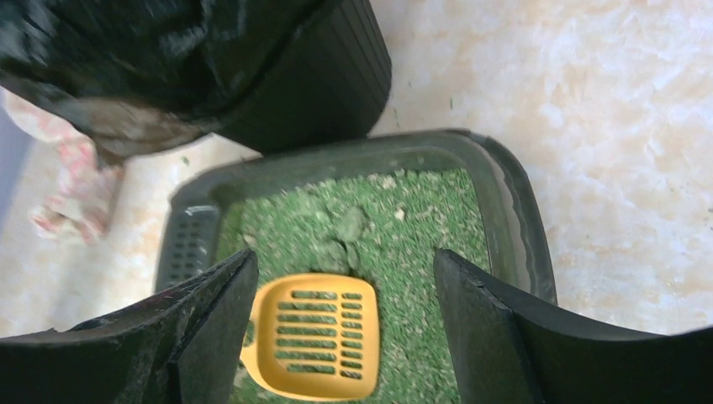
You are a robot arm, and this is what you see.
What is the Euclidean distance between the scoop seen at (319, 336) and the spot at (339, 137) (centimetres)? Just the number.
18.7
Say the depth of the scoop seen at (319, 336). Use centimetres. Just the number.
33.3
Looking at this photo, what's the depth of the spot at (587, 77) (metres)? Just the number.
0.316
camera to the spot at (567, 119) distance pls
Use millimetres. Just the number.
315
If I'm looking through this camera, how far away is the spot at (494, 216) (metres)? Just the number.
0.213
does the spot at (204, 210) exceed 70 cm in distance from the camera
no
